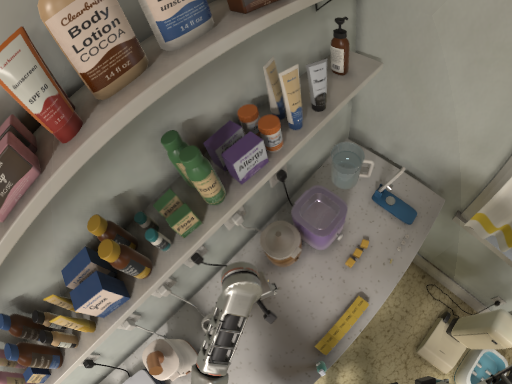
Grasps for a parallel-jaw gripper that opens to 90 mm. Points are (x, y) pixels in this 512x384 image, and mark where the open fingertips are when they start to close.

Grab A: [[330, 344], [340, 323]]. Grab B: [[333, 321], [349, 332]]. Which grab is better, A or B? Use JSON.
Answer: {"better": "B", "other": "too_narrow"}

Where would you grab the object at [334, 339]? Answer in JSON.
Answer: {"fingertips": [[334, 319], [350, 331]]}

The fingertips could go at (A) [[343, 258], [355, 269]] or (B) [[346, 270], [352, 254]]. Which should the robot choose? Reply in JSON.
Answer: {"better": "A", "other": "blocked"}

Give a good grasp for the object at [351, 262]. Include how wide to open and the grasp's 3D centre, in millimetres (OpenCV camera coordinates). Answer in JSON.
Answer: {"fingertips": [[343, 254], [356, 271]], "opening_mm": 79, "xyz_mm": [336, 254, 867]}

